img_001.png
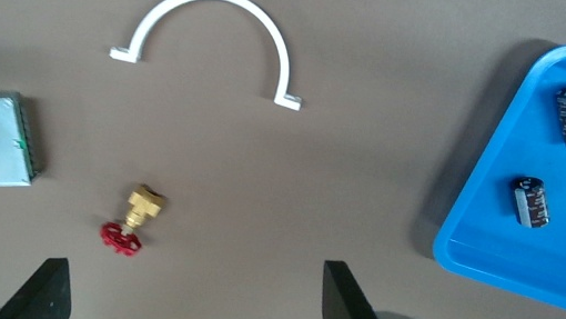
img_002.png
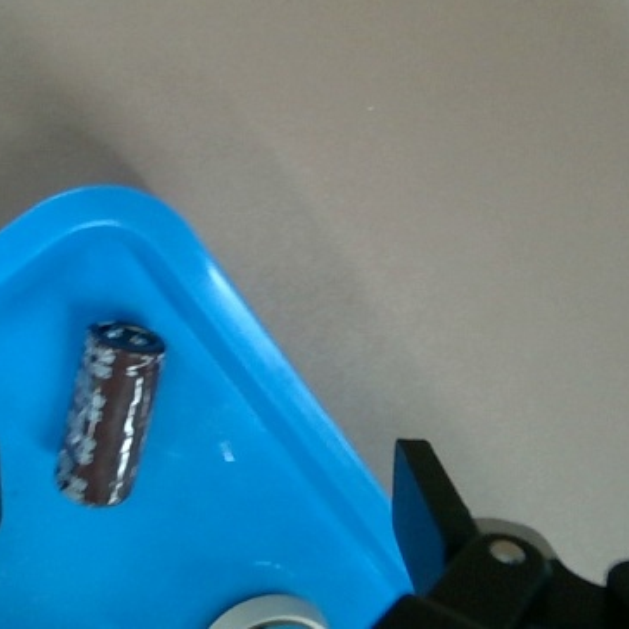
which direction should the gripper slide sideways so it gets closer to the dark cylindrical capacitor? Left.
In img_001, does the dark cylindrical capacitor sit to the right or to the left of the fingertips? Right.
